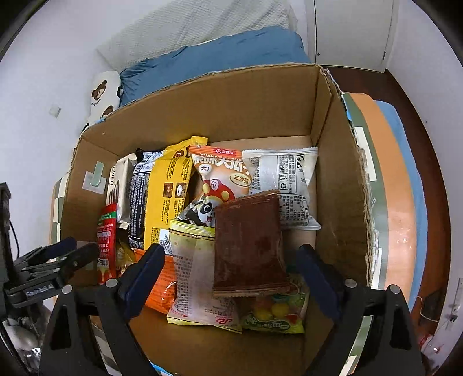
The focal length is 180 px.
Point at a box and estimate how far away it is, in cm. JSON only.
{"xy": [202, 110], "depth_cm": 18.1}
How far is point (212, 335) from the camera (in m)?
0.161
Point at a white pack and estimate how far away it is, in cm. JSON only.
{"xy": [287, 185], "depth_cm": 16.7}
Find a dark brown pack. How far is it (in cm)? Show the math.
Location: (249, 243)
Endpoints: (214, 249), (282, 240)
Span in pixels = √((282 - 214)² + (249 - 240)²) = 69 px
True span ≈ 6.3 cm
Distance from the camera = focal length · true span / span in pixels = 180 · 6.3 / 69 = 16.4 cm
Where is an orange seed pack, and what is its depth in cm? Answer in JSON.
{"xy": [220, 173], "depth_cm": 19.9}
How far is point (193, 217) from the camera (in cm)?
18.9
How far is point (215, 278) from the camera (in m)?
0.154
